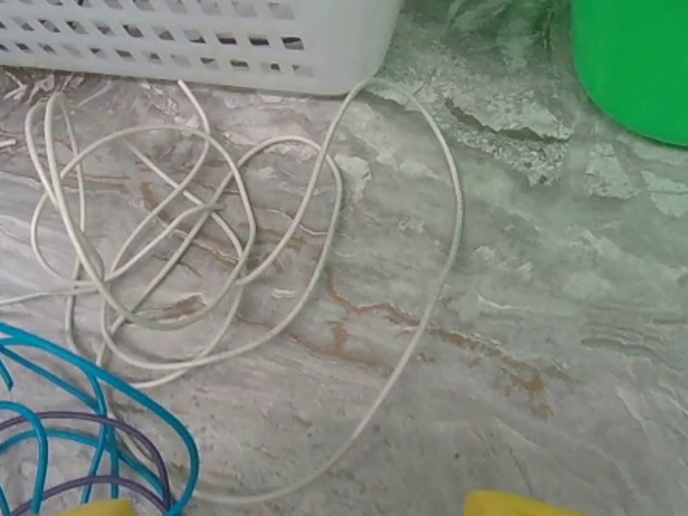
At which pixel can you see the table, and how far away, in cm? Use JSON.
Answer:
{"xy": [600, 388], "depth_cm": 15.3}

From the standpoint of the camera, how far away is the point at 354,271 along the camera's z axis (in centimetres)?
17.5

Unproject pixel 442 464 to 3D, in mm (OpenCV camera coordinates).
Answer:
(24, 50, 147)

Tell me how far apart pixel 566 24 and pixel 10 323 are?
207 millimetres

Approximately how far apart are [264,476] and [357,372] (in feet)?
0.118

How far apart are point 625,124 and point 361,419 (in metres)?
0.115

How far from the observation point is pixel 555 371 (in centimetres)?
15.6

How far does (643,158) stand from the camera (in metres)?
0.186

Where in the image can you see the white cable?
[182,233]

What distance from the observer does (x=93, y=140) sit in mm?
211

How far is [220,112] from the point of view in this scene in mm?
213

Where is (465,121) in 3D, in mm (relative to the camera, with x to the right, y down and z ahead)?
(38, -43, 199)

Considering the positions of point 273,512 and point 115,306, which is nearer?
point 273,512

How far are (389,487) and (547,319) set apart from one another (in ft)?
0.198

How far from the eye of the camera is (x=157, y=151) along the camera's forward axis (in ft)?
0.676

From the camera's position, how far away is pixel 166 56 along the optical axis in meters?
0.195

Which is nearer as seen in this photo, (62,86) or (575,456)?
(575,456)

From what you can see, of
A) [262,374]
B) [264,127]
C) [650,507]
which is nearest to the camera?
[650,507]

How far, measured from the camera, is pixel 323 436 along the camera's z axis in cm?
15.2
